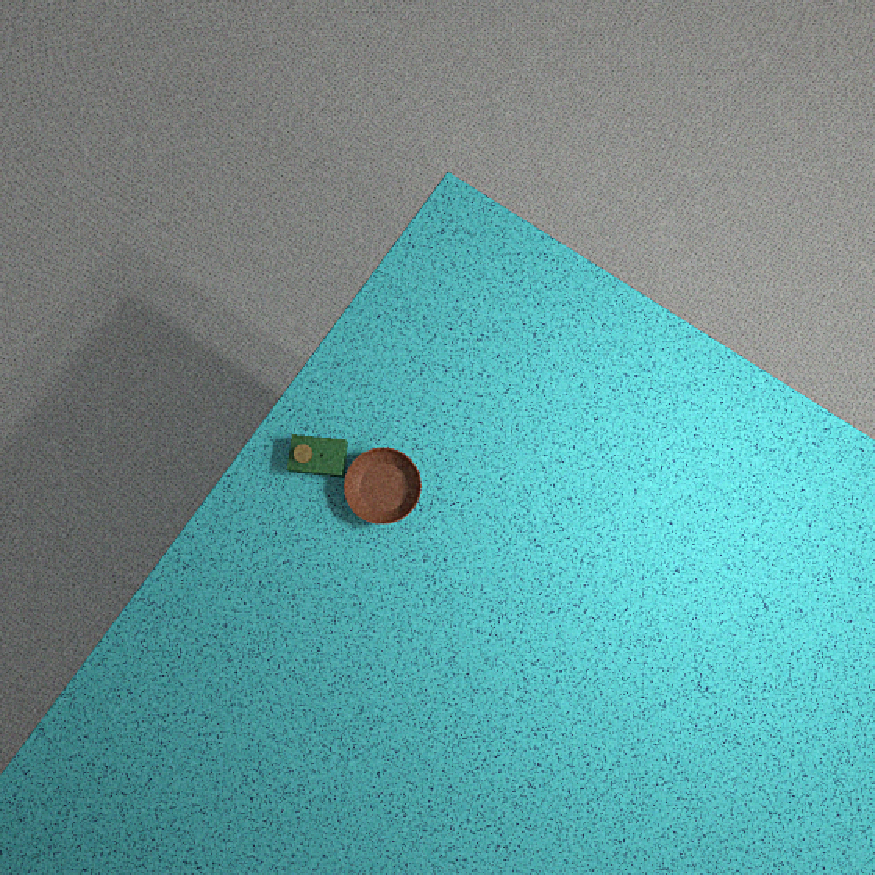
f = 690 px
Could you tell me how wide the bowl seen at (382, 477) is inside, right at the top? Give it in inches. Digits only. 4.0
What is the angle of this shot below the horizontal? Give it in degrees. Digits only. 80
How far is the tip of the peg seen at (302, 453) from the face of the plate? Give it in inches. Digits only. 0.3
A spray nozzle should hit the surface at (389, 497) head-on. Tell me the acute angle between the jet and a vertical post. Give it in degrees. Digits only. 0
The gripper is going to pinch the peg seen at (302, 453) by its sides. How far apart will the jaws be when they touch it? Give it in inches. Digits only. 1.0
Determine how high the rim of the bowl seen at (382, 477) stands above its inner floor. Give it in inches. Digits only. 0.9
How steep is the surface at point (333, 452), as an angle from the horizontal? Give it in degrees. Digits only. 0
